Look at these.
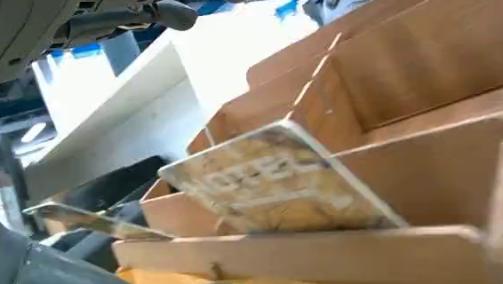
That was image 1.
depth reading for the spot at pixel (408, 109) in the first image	19.5 centimetres
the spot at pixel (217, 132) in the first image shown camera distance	27.0 centimetres
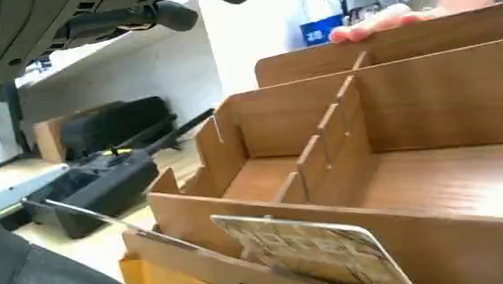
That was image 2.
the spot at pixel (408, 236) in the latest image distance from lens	12.8 centimetres
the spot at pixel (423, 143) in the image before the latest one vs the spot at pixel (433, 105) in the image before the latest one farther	the spot at pixel (433, 105) in the image before the latest one
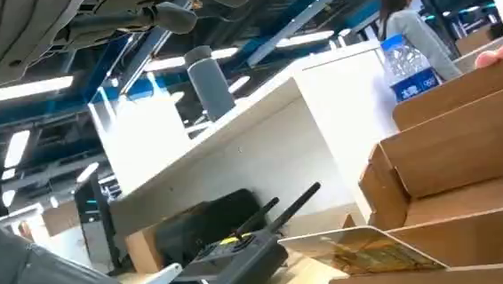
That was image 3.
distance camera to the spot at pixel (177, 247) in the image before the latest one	18.0 centimetres
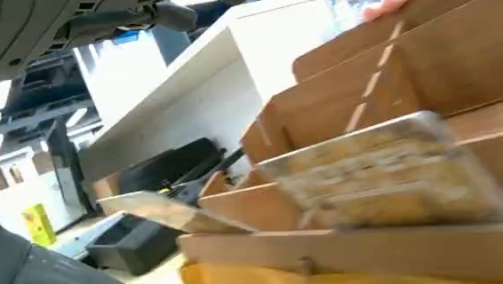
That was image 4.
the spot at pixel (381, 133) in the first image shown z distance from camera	20.2 centimetres
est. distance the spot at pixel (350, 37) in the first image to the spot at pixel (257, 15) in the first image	36.9 centimetres
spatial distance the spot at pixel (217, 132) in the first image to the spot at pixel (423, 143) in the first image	18.8 centimetres
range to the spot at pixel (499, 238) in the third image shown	17.5 centimetres
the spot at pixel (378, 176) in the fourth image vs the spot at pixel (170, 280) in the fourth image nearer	the spot at pixel (378, 176) in the fourth image
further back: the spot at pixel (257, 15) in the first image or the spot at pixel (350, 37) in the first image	the spot at pixel (257, 15) in the first image
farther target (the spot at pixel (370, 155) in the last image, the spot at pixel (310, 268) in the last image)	the spot at pixel (310, 268) in the last image
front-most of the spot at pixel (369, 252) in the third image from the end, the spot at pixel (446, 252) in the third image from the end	the spot at pixel (369, 252) in the third image from the end
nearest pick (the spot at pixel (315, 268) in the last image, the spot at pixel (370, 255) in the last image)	the spot at pixel (370, 255) in the last image
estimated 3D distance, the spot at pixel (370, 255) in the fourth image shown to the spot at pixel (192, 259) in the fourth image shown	11.8 centimetres
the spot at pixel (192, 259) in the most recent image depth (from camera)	21.3 centimetres
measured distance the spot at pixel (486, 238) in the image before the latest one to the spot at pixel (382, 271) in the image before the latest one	4.9 centimetres
